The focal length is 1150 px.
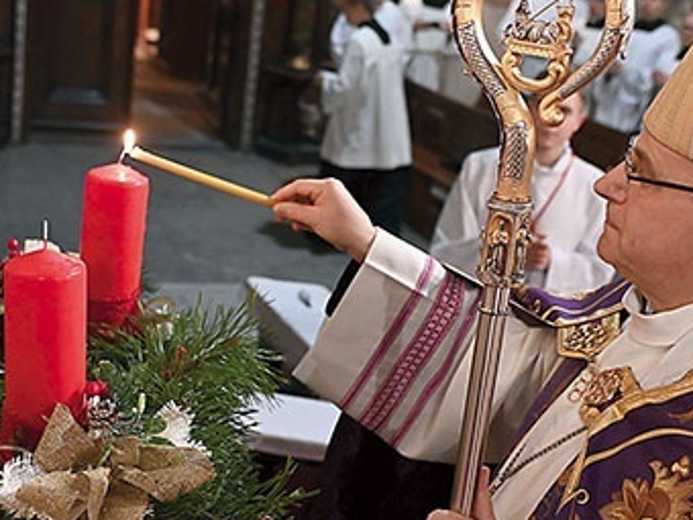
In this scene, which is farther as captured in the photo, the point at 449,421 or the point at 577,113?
the point at 577,113

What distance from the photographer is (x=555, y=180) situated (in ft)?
10.8

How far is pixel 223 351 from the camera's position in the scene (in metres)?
1.10

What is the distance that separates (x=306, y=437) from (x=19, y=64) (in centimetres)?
606

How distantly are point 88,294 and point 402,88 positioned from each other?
5470mm

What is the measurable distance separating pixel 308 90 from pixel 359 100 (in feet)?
6.52

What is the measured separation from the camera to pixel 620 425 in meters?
1.11

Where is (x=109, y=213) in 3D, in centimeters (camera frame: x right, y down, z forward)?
(-22, -4, 104)

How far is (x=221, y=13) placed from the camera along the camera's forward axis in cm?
979

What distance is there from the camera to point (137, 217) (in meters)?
1.05

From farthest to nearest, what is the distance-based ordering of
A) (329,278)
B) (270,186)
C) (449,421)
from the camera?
(270,186)
(329,278)
(449,421)

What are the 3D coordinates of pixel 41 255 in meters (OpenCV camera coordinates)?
(-0.23, 0.00, 0.86)

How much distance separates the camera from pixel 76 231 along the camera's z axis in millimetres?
5817

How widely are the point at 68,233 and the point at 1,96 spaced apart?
2225 mm

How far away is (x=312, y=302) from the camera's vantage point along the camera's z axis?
3.15 m

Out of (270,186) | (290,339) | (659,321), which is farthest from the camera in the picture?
(270,186)

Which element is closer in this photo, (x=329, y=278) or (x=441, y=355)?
(x=441, y=355)

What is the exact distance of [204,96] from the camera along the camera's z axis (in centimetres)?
1037

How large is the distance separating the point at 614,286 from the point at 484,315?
45 centimetres

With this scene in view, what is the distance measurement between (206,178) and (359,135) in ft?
17.0

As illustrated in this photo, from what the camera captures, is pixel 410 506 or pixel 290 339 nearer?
pixel 410 506

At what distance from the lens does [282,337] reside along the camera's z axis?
2917mm

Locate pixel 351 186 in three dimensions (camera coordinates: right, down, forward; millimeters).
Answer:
(26, -405, 6436)
